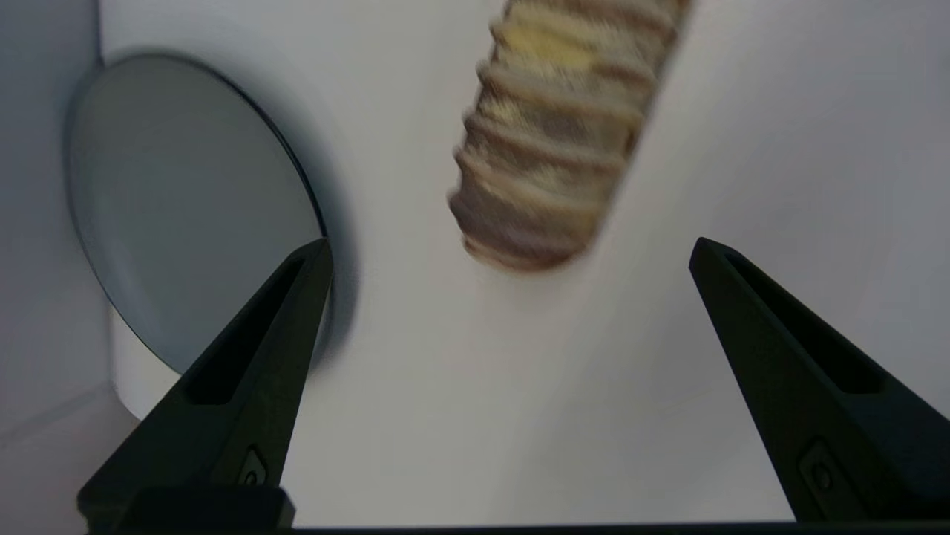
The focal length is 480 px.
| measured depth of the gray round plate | 30.9 cm. |
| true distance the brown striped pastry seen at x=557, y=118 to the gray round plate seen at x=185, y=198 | 26.1 cm. |
